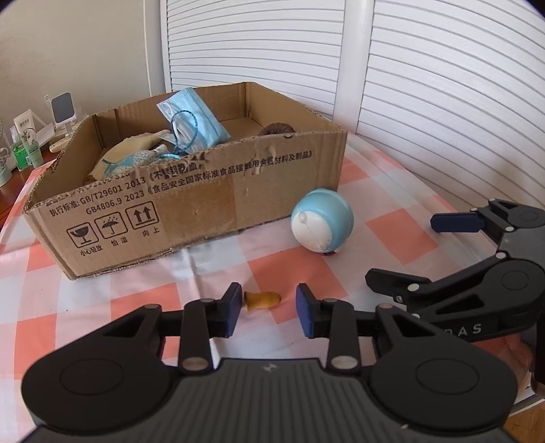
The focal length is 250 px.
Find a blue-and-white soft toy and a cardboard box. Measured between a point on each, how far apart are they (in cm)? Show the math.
Blue-and-white soft toy: at (322, 217), depth ≈ 16.9 cm
Cardboard box: at (118, 222), depth ≈ 15.0 cm
Difference across the image ≈ 13.8 cm
Depth difference = 16.9 − 15.0 = 1.9 cm
Total distance = √(difference across the image² + depth difference²) = √(13.8² + 1.9²) = 13.9 cm
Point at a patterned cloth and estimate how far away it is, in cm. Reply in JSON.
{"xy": [396, 202], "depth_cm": 24.1}
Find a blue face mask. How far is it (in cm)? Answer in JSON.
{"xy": [197, 131], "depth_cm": 26.8}
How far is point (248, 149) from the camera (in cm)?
15.9
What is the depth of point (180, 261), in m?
0.19
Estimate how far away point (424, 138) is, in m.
0.33
